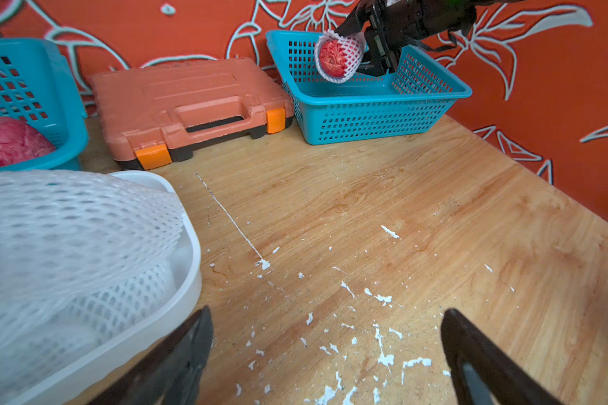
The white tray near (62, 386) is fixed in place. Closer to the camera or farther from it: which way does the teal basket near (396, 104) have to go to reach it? closer
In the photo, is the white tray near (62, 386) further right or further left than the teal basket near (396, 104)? left
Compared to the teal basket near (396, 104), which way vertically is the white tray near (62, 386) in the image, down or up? down
